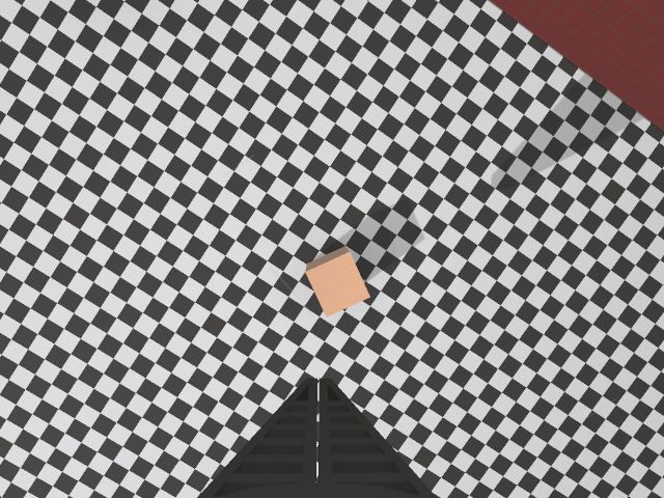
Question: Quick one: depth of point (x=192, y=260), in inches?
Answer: 9in

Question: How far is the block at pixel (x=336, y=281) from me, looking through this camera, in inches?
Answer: 8in

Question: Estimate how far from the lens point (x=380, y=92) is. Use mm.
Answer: 231mm

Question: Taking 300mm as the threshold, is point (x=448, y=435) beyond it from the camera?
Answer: No

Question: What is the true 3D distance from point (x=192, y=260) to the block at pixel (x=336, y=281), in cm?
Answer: 9cm

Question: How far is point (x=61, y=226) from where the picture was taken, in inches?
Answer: 9in

